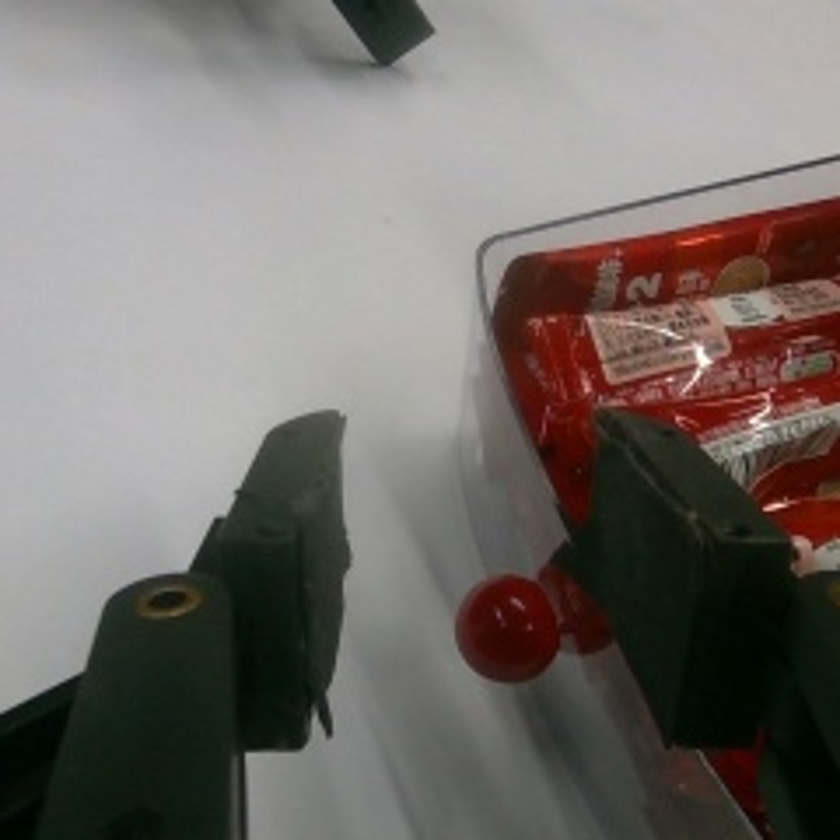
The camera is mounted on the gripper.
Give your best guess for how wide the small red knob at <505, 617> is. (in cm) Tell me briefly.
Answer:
1.3 cm
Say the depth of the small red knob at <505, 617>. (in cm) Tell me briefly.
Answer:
9.8 cm.
